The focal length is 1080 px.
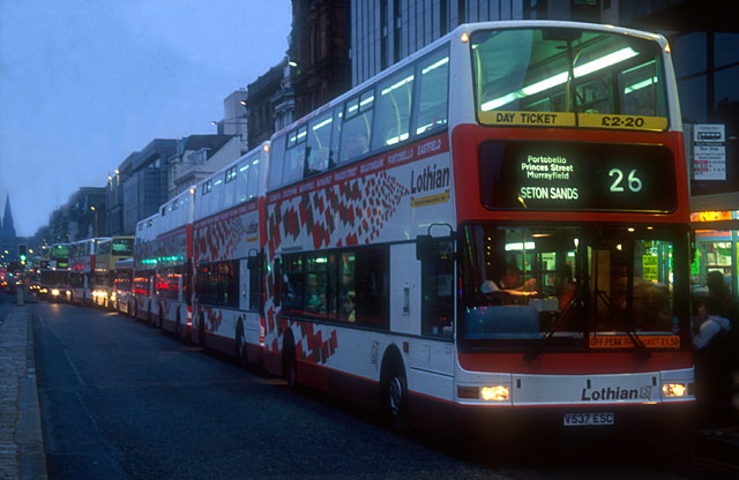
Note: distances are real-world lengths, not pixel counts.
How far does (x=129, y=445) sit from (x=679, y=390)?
19.1 ft

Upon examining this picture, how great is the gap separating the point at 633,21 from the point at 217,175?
34.5ft

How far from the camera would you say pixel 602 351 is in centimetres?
1019

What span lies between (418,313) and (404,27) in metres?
34.0

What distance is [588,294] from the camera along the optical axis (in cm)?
1023

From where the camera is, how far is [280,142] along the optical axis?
19.0m

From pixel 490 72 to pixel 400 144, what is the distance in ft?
6.92

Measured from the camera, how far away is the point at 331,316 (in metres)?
15.5

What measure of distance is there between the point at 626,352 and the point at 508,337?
115 cm

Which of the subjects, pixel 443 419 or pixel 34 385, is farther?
pixel 34 385

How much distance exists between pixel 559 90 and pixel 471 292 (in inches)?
87.7

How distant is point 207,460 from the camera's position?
35.2 feet

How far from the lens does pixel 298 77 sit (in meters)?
60.5

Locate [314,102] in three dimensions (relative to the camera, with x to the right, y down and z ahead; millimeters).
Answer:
(-2957, -7440, 58406)

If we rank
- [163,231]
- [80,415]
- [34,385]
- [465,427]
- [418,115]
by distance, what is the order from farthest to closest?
1. [163,231]
2. [34,385]
3. [80,415]
4. [418,115]
5. [465,427]

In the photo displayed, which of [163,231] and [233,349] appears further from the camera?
[163,231]

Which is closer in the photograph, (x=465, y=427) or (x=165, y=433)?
(x=465, y=427)

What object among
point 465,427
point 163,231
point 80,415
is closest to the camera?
point 465,427

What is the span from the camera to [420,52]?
12227 millimetres

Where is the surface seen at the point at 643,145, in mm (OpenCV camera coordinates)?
(2710, -930, 10703)

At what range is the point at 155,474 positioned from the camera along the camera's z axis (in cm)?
1000

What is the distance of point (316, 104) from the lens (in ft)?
189

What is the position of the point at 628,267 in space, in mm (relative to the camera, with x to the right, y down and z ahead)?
(2490, 261, 10406)
